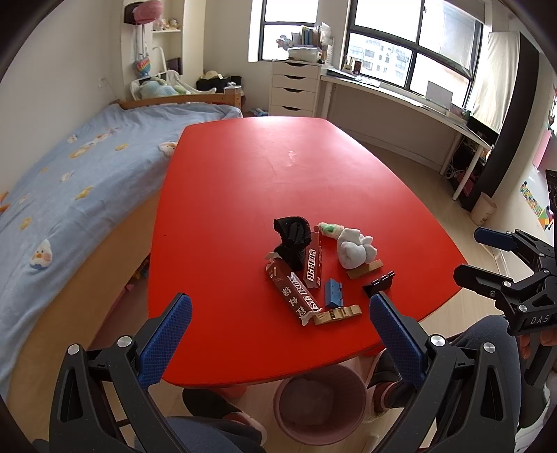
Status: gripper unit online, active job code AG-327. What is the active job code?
The active job code is AG-327.
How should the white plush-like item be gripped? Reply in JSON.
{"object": "white plush-like item", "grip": "close the fingers gently around its middle", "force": "low", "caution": "avoid knocking the small objects beside it"}
What's the depth to the long desk near (x=418, y=105)?
From the viewpoint of this photo, the long desk near (x=418, y=105) is 107.2 centimetres away.
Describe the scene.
A red table stands in the middle of a bright room, with a cluster of small objects on it, including a white plush-like item and some dark and brown pieces. A bed with blue bedding is on the left, and a white desk runs under the windows on the right. Dark robotic gripper parts are visible around the lower and right edges.
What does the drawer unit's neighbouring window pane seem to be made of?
Clear glass
